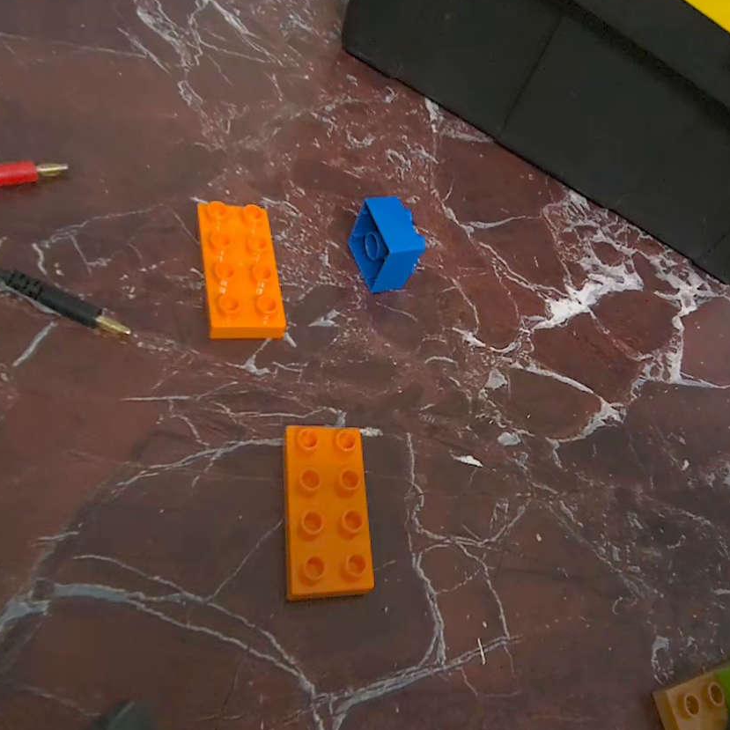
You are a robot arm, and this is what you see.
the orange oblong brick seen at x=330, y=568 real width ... 3.1 cm
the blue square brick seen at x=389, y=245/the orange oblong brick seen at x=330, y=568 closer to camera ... The orange oblong brick
